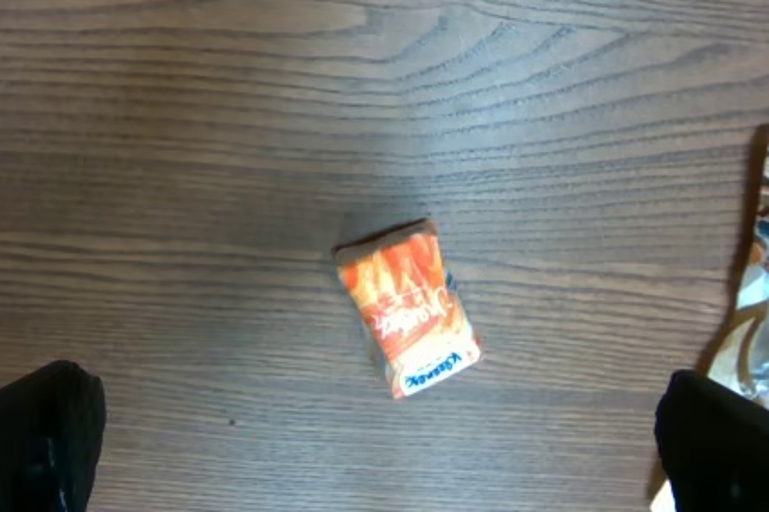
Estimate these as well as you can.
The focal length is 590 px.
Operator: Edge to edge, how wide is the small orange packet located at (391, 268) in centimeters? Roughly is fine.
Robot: 4 cm.
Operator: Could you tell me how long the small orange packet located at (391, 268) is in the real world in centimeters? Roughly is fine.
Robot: 8 cm.
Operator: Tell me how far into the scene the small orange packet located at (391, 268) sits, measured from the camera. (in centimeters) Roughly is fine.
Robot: 28 cm.
